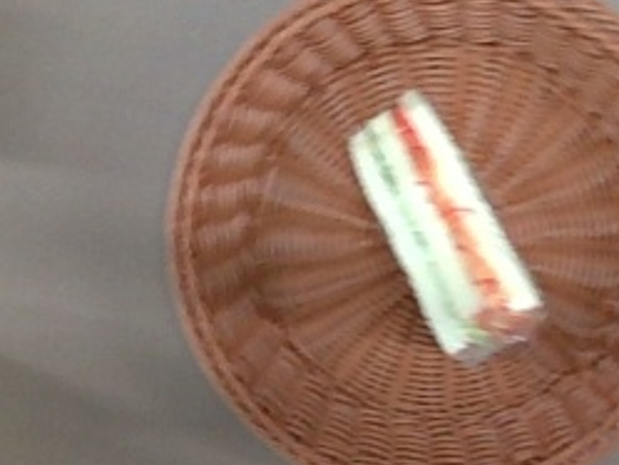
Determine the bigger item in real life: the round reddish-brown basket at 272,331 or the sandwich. The round reddish-brown basket.
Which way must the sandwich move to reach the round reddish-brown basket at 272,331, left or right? Left.
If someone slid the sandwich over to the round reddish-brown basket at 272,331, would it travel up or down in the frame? Down.
